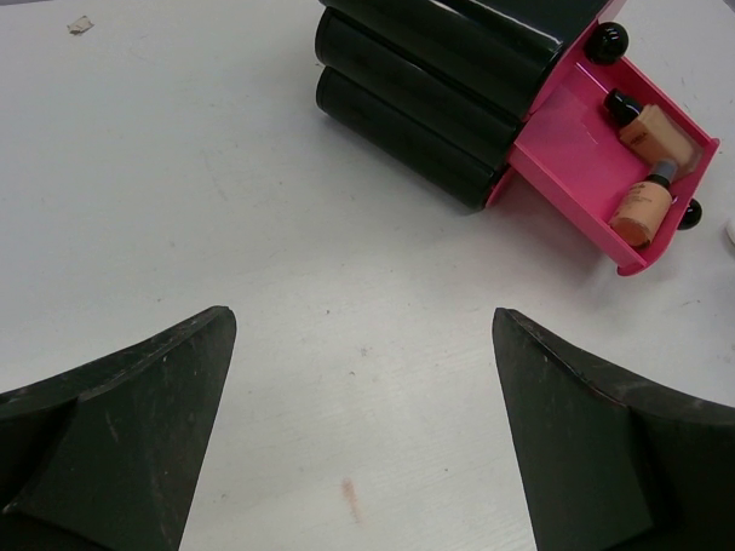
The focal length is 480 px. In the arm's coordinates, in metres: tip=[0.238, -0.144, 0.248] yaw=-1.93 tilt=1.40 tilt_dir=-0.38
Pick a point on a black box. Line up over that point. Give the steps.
Black box: pixel (460, 42)
Spot straight below the gripper: (334, 441)
Error right in the picture ≈ 0.068 m
Error up in the picture ≈ 0.233 m
Picture right, in the arm's axes = (cos(yaw), sin(yaw)) = (cos(-1.93), sin(-1.93)) = (-0.352, -0.936)
Picture up, in the arm's axes = (-sin(yaw), cos(yaw)) = (0.936, -0.352)
Move = error right * picture right + error up * picture up = 0.068 * (-0.352, -0.936) + 0.233 * (0.936, -0.352) = (0.194, -0.146) m
New position = tip + move = (0.238, -0.144) + (0.194, -0.146) = (0.432, -0.290) m
Length of the move = sqrt(0.194^2 + (-0.146)^2) = 0.243 m
Lined up before the move (within 0.02 m)? 0.243 >= 0.02, so no
